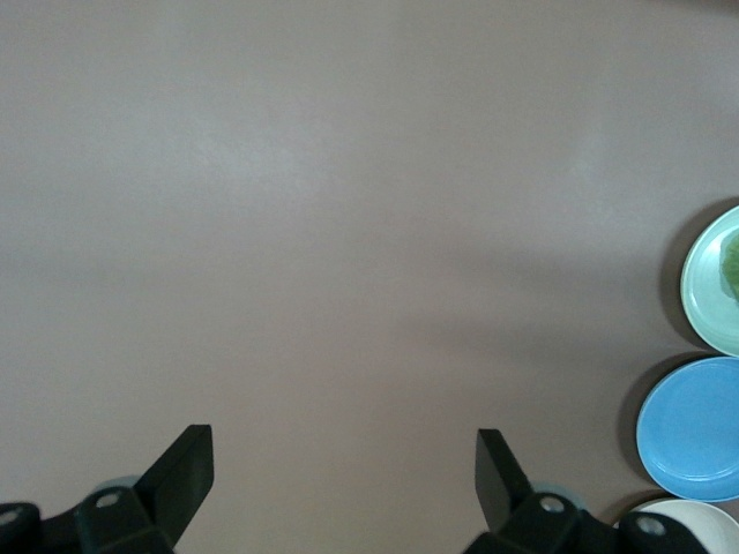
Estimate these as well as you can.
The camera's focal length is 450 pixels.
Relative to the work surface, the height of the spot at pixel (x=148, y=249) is zero centimetres.
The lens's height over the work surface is fifty-five centimetres.
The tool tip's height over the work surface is forty centimetres.
